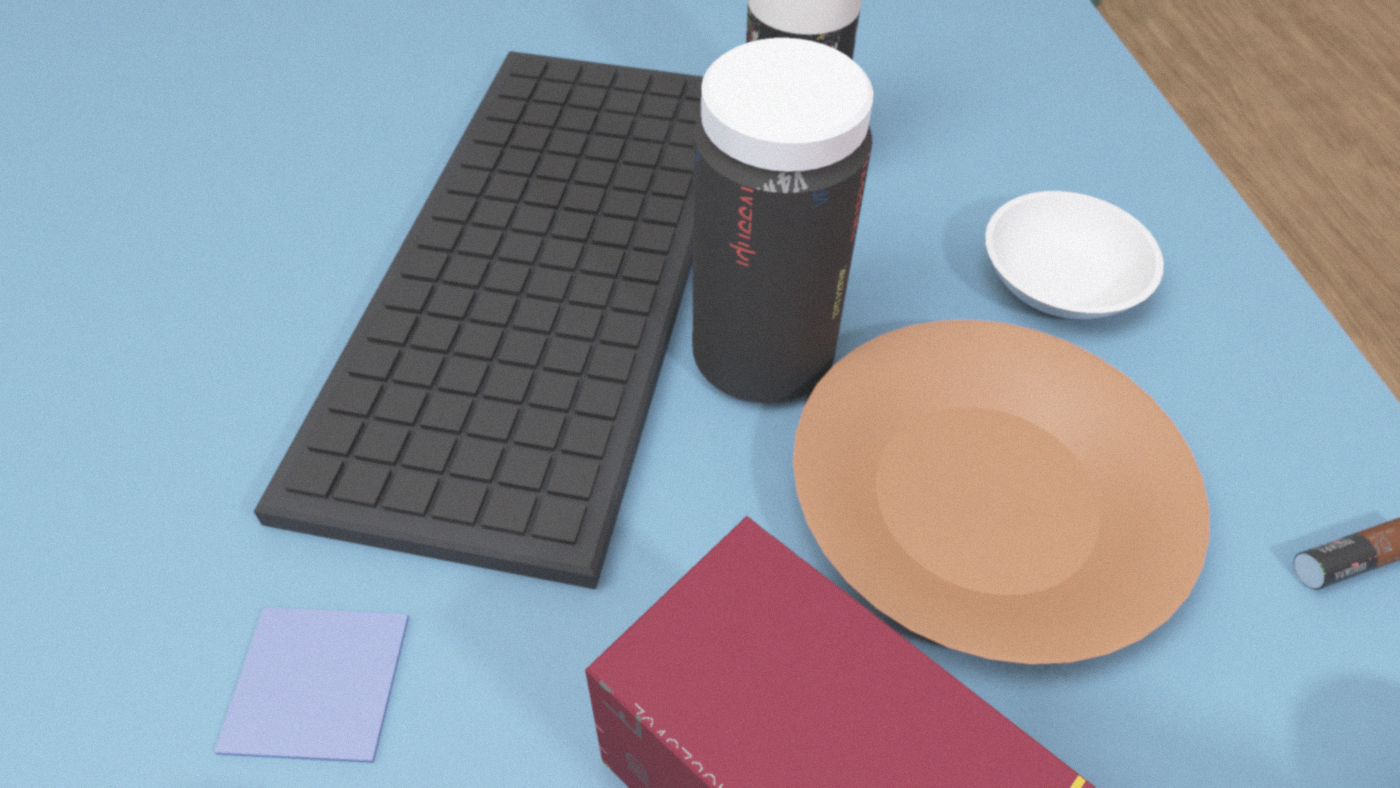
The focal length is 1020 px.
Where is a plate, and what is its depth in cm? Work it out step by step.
Location: (1001, 491)
Opposite edges: (810, 396), (1192, 587)
Span in pixels = √((1192 - 810)² + (587 - 396)²) = 427 px
Real span ≈ 15.1 cm
Distance = focal length × real span / span in pixels = 1020 × 15.1 / 427 = 36.1 cm
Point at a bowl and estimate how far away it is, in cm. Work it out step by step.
Location: (1073, 254)
Opposite edges: (989, 255), (1161, 255)
Span in pixels = 1161 - 989 = 172 px
Real span ≈ 7.4 cm
Distance = focal length × real span / span in pixels = 1020 × 7.4 / 172 = 43.9 cm
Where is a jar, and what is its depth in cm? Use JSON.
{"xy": [776, 214], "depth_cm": 34.0}
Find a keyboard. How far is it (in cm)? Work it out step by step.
Location: (512, 333)
Opposite edges: (386, 272), (664, 354)
Span in pixels = √((664 - 386)² + (354 - 272)²) = 290 px
Real span ≈ 13.1 cm
Distance = focal length × real span / span in pixels = 1020 × 13.1 / 290 = 46.1 cm
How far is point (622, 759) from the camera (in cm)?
31.0
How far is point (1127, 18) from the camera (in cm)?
221.1
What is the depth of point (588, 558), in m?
0.366
